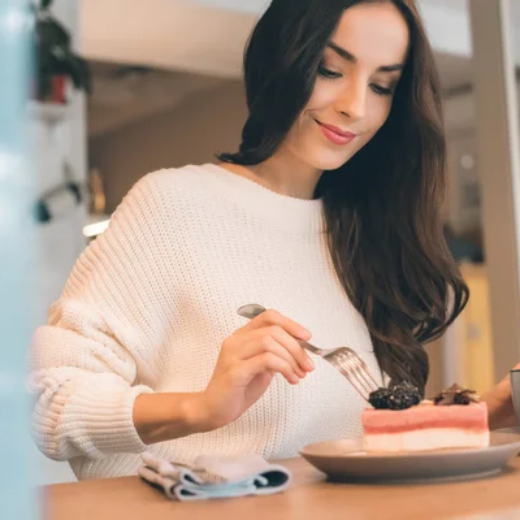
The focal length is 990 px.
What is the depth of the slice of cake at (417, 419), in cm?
96.4
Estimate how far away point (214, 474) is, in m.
0.89
